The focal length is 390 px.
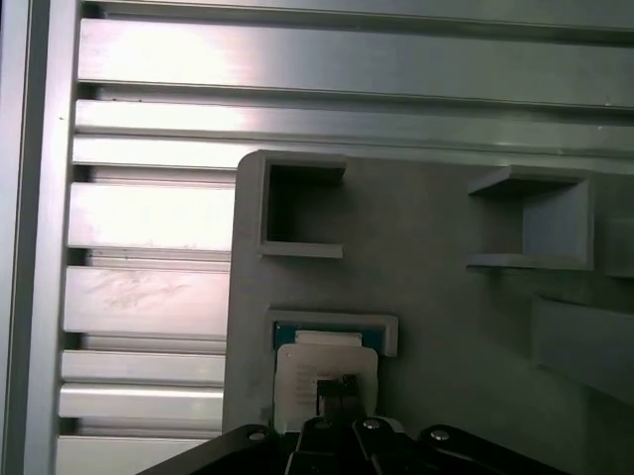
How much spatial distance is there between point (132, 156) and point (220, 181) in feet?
0.14

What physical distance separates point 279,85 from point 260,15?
37 millimetres

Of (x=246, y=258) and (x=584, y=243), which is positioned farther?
(x=246, y=258)

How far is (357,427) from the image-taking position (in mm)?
115

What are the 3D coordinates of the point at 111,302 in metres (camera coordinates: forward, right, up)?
(0.185, -0.096, -0.029)

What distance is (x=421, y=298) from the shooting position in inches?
7.15

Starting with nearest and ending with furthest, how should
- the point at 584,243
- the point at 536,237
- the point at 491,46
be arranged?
the point at 584,243
the point at 536,237
the point at 491,46

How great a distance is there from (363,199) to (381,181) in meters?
0.01

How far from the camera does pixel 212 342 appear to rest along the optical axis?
186mm

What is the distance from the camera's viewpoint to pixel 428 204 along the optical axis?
0.601 ft

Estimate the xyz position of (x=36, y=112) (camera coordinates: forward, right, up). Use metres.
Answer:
(0.186, -0.134, 0.062)

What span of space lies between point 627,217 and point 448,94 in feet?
0.33

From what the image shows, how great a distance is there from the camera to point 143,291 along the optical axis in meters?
0.19

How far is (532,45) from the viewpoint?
194 mm

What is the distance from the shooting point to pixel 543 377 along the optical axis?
18.3 cm

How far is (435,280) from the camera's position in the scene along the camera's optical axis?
0.597 ft

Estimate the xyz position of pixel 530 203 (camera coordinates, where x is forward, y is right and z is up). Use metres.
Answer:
(0.176, 0.097, 0.017)

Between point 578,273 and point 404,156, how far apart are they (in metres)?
0.10

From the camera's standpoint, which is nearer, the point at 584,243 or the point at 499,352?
the point at 584,243

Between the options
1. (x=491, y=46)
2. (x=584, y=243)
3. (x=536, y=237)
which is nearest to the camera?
(x=584, y=243)

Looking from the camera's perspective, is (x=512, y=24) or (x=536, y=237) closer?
(x=536, y=237)

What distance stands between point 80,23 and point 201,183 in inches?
3.84

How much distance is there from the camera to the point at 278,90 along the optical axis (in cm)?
19.0
